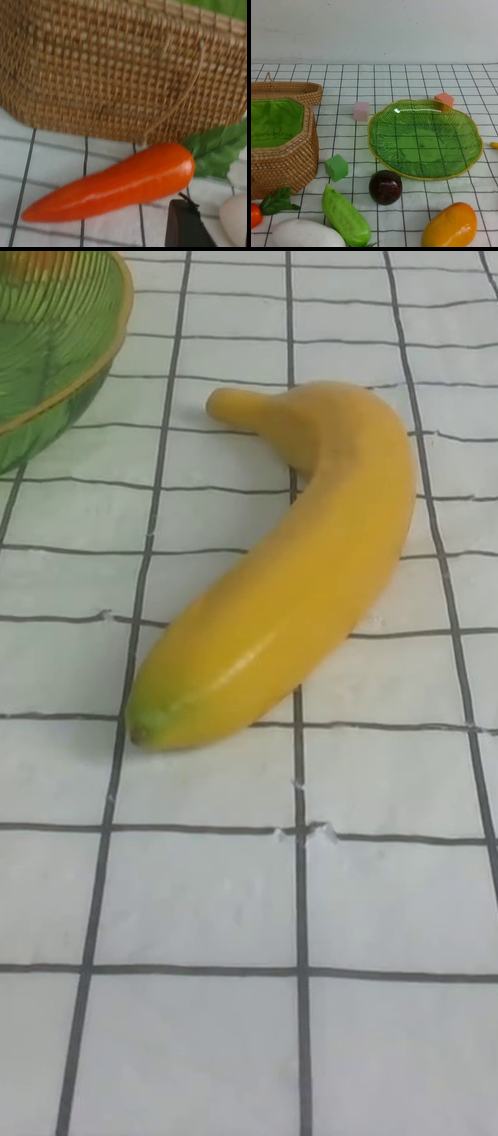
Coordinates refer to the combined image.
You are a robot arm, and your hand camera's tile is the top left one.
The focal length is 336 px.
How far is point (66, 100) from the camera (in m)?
0.284
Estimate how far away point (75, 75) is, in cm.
26.9
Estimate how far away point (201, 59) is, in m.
0.261
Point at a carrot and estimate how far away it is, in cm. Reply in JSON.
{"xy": [118, 182], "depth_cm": 25.2}
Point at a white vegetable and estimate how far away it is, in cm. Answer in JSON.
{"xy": [234, 223], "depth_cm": 26.9}
